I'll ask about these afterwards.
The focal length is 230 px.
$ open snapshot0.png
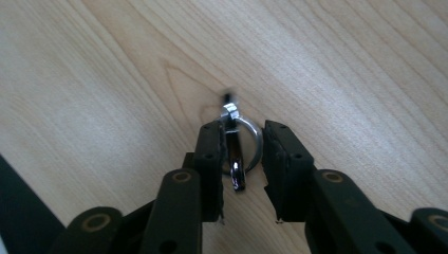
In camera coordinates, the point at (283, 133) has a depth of 85mm.
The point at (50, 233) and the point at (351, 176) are 161mm apart.
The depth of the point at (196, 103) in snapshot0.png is 117mm.
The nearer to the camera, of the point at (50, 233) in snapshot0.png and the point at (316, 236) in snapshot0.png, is the point at (316, 236) in snapshot0.png.
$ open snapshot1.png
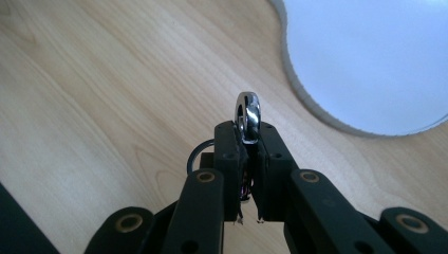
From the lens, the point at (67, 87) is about 207mm away.
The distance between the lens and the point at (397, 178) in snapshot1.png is 197mm.
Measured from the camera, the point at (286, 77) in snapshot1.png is 210mm away.
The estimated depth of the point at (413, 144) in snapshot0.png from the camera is 110mm.
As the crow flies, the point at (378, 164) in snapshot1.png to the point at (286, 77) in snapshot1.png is 110mm.
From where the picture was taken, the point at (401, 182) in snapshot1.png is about 197mm away.
